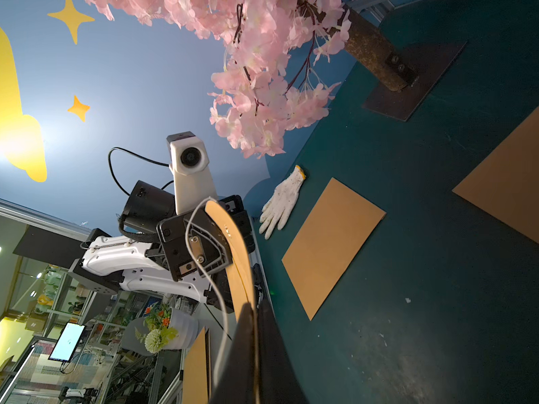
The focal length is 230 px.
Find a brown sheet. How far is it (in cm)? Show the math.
Position in the image: (342, 220)
Endpoints: (294, 287), (359, 195)
Apparent size = sqrt((359 - 294)^2 + (287 - 195)^2) = 113 px
Real size ≈ 23.4 cm
Depth = focal length * real size / apparent size = 230 * 23.4 / 113 = 47.6 cm
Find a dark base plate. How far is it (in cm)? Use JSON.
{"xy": [430, 58], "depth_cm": 43.3}
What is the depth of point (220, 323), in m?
0.753
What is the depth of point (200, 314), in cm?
93.6
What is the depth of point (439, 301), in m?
0.279
